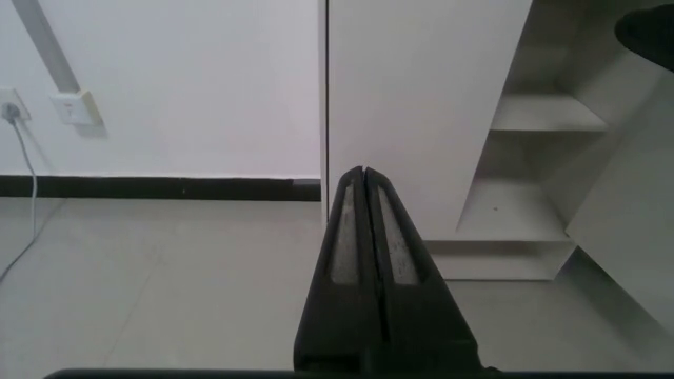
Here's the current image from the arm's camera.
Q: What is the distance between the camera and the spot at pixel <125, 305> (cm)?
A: I'd say 71.1 cm.
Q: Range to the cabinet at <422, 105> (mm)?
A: It's about 509 mm away.
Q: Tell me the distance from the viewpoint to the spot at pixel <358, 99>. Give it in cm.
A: It's 50.0 cm away.
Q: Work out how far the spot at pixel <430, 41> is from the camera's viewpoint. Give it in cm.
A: 45.2 cm from the camera.
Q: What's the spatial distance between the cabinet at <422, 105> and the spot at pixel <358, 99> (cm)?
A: 9.8 cm
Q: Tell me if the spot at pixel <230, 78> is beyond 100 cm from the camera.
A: No.
